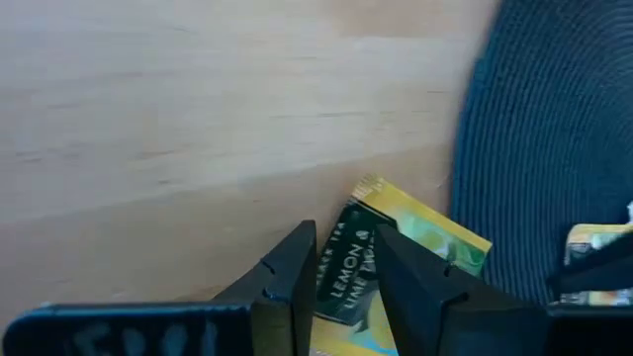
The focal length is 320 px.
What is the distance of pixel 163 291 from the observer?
88 mm

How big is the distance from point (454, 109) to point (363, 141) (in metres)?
0.048

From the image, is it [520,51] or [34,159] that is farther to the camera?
[520,51]

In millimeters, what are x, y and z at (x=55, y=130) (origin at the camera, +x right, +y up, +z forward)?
(-63, 12, 76)

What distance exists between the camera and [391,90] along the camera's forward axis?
0.119 metres

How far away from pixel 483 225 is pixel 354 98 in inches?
3.34

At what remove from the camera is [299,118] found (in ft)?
0.340

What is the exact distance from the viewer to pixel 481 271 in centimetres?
14.3

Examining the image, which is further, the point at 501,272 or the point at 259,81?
the point at 501,272

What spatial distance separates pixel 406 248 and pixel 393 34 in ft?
0.263

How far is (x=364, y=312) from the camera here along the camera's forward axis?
4.48 inches

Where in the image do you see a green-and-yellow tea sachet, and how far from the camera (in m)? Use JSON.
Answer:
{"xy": [420, 232], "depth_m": 0.123}

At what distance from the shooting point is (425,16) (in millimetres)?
125

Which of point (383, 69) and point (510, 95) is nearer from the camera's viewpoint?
point (383, 69)

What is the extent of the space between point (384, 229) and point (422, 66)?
0.069m

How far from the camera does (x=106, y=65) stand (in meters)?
0.080

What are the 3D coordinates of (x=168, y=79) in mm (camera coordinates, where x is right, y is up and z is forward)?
(-41, 28, 86)

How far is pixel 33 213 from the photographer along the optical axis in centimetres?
7.5
